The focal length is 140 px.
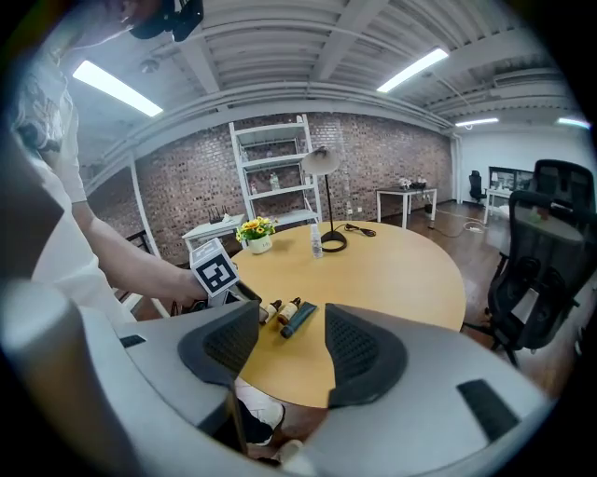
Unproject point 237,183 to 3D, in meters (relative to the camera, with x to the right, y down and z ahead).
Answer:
(-1.015, -0.865, 2.282)

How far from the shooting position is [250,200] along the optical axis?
2.317 meters

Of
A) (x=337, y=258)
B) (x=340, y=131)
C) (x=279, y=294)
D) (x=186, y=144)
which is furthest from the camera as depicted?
(x=340, y=131)

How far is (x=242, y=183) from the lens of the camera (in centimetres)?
167.9

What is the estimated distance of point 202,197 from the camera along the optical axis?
221.0cm

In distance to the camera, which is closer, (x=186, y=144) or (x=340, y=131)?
(x=186, y=144)

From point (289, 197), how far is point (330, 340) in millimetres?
2537

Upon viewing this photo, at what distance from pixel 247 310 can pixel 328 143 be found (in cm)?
296.4

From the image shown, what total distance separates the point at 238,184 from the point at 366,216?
2692 millimetres

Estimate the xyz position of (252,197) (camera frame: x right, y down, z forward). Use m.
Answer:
(-0.560, -0.473, 1.748)

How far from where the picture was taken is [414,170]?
2.898 m

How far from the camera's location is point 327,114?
2198 millimetres

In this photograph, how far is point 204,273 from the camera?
194mm

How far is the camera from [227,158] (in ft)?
6.973

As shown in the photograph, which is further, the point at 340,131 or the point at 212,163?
the point at 340,131

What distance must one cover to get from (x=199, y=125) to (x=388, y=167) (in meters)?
3.956

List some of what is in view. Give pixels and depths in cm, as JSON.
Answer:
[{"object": "bottles", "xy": [272, 310], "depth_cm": 33.3}]

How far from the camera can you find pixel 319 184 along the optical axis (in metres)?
2.560
